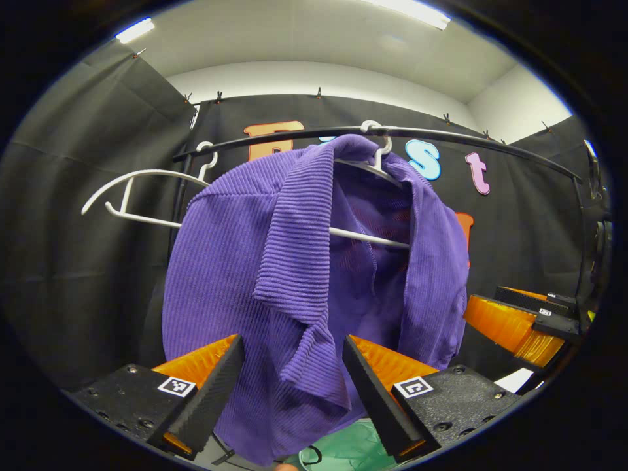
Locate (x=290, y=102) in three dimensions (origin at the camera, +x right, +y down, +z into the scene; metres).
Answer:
(-0.107, -0.794, 0.885)

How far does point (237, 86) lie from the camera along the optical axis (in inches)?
37.57

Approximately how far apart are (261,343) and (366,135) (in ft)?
1.016

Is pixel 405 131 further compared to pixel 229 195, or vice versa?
pixel 405 131

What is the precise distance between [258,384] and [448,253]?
0.235 meters

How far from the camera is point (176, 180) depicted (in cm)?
74.7

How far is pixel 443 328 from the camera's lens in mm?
175

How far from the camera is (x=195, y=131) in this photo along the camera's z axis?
84.1cm

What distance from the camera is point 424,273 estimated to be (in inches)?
7.49

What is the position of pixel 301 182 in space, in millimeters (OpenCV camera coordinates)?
(-9, -44, 148)

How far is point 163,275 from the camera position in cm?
61.7

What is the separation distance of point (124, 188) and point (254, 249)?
67.2 centimetres

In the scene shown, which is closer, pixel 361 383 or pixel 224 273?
pixel 361 383

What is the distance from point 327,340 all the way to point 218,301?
86 mm

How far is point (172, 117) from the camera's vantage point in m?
0.665

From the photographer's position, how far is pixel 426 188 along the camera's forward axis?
211 mm

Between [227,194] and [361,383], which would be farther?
[227,194]

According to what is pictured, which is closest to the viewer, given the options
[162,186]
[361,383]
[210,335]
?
[361,383]

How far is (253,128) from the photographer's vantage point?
2.780 ft

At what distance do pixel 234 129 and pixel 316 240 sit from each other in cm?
100.2

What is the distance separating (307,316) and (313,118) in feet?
3.370

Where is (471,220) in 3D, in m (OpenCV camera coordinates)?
(0.688, -0.074, 0.720)

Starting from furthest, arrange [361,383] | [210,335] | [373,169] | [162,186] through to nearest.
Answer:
1. [162,186]
2. [373,169]
3. [210,335]
4. [361,383]
